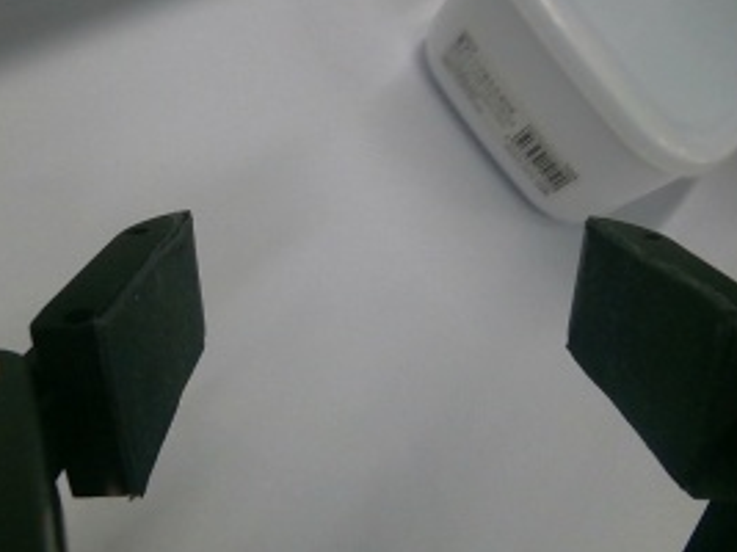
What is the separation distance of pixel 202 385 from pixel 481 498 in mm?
94

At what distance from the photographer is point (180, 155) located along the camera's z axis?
7.37 inches

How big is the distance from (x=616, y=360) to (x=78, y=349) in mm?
80

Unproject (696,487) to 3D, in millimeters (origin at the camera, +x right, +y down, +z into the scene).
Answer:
(45, 29, 83)

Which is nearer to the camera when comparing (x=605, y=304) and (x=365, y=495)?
(x=605, y=304)

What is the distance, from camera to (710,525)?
0.220 metres

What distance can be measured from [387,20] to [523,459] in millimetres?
176

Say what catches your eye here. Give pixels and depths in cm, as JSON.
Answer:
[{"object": "box", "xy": [625, 56], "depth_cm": 18.7}]

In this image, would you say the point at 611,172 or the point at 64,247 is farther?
the point at 611,172

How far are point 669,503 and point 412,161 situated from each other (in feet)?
0.507

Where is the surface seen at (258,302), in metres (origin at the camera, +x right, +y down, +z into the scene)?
(-0.034, 0.008, 0.181)

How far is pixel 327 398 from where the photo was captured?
0.591 feet

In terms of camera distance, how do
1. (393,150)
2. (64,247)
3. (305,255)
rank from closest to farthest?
1. (64,247)
2. (305,255)
3. (393,150)

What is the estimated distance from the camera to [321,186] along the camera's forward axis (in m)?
0.204

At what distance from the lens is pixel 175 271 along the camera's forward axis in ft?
0.309

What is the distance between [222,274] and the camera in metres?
0.180

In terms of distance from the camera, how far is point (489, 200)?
23.3 centimetres

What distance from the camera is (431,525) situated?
180 millimetres
